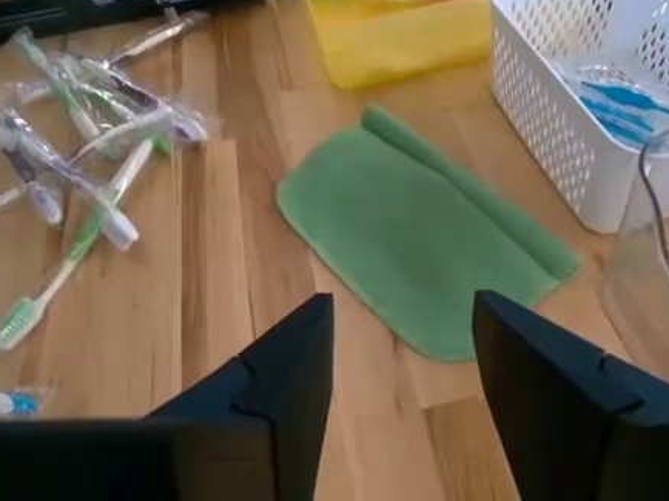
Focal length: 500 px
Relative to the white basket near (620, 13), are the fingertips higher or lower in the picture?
In the picture, the fingertips appear lower than the white basket near (620, 13).
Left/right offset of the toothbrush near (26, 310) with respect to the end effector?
Maybe 22.9 cm to the left.
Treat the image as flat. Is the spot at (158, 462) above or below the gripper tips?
In the image, the spot at (158, 462) is below the gripper tips.
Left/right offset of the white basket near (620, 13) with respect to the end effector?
Maybe 19.8 cm to the right.
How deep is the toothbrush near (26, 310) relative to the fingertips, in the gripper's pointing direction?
Approx. 18.3 cm.
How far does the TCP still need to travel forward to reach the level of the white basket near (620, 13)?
Roughly 34.5 cm ahead of the tips.
